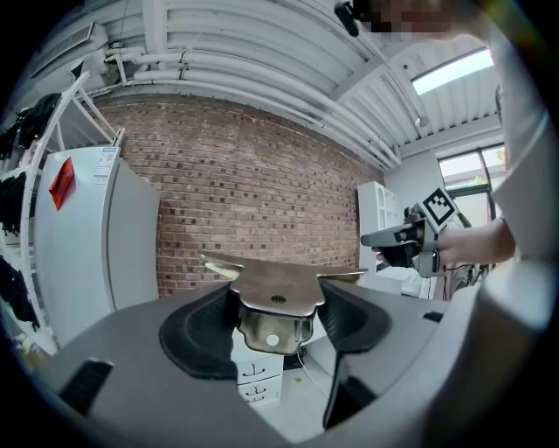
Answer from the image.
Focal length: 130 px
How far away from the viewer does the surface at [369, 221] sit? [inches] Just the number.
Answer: 58.5
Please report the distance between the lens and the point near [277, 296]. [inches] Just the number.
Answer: 2.9
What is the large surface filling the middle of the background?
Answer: It is a brick wall.
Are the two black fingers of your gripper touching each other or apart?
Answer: Apart
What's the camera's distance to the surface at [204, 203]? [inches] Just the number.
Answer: 34.9
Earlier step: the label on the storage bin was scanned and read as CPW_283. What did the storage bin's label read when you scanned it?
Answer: CPW_283
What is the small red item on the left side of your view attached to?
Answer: The red item is on the front of a tall white cabinet.
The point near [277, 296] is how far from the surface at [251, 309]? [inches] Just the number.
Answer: 0.7
